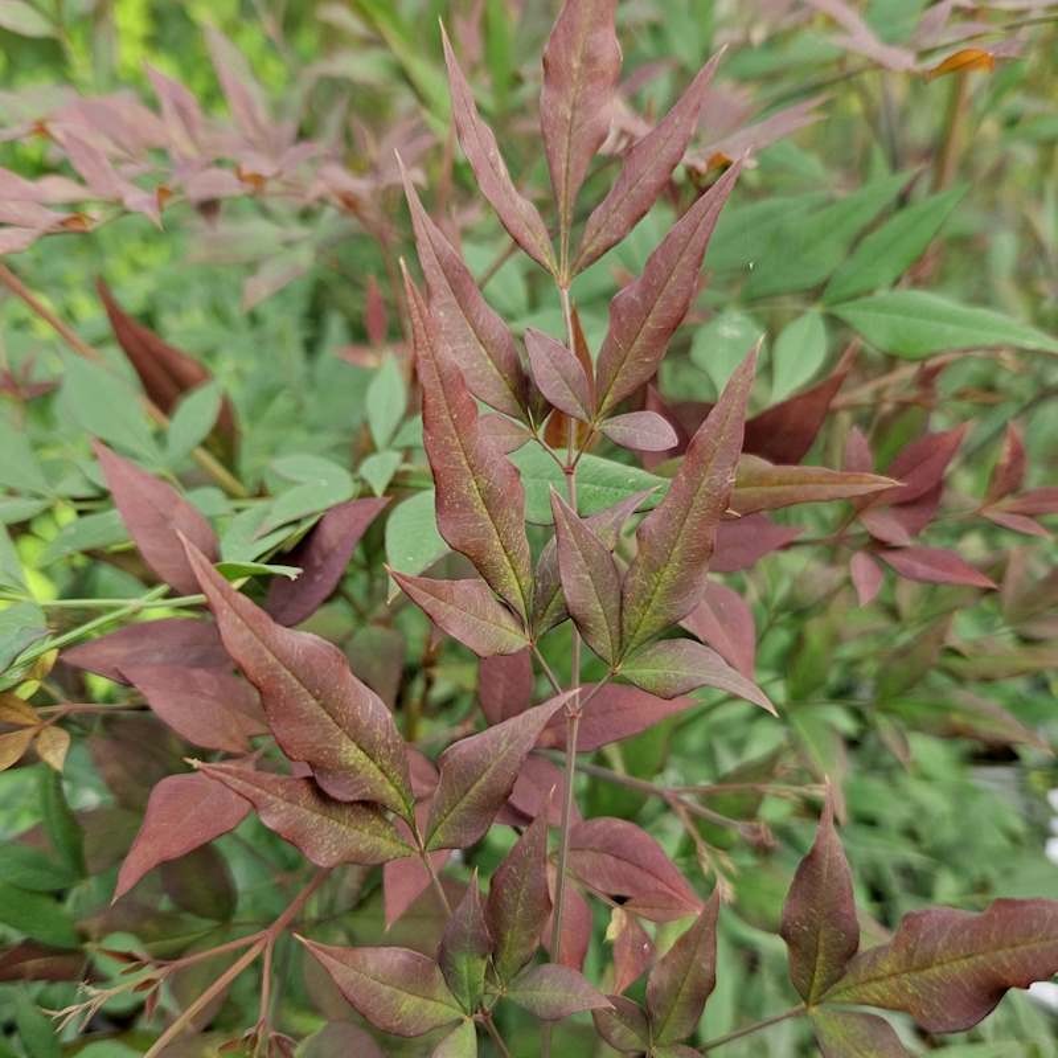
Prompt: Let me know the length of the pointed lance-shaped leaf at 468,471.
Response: 2.1 inches.

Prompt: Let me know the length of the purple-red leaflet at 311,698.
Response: 1.9 inches.

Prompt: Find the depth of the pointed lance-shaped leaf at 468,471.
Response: 9.3 inches.

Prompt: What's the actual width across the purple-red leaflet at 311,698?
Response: 0.6 inches.

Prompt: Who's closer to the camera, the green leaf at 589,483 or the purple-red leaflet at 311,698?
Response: The purple-red leaflet.

